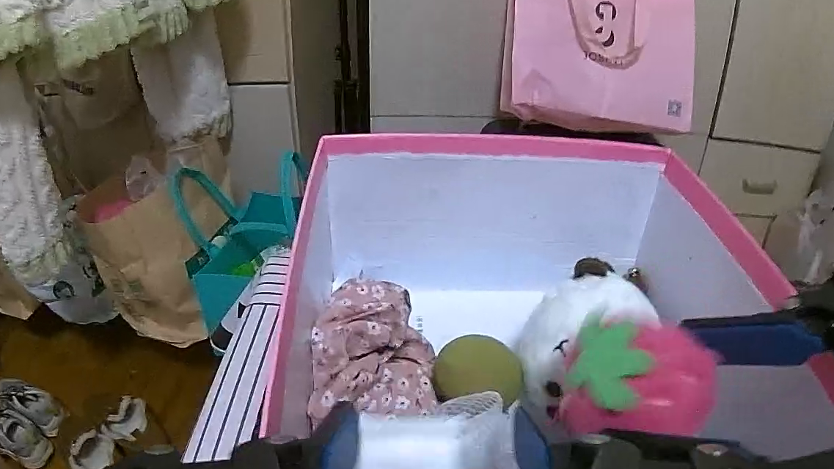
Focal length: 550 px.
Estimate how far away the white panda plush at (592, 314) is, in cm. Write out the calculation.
Real size ~ 6.8 cm
Edge pixels: (524, 376), (629, 281)
Apparent size = sqrt((629 - 524)**2 + (376 - 281)**2) = 142 px
Depth = focal length * real size / apparent size = 550 * 6.8 / 142 = 26.3 cm
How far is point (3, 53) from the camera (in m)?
0.456
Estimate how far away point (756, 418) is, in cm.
21.5
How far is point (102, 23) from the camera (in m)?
0.591
